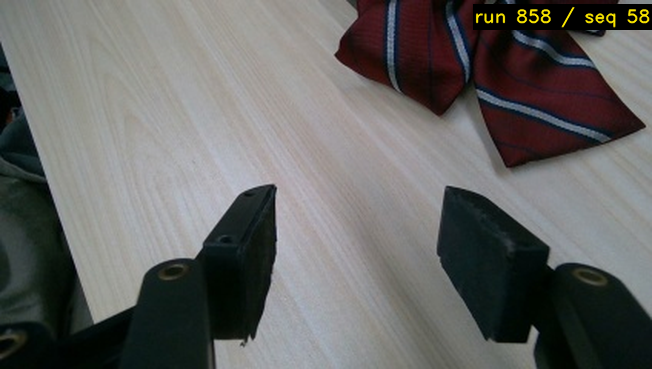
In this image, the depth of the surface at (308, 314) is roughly 0.164 meters.
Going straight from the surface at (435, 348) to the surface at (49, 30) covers 0.353 meters.
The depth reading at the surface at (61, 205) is 0.215 meters.
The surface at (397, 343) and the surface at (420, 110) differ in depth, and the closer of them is the surface at (397, 343).
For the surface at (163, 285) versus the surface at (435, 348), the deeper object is the surface at (435, 348).
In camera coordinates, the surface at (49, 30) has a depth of 0.265 meters.
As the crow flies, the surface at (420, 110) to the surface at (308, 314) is 0.121 meters.
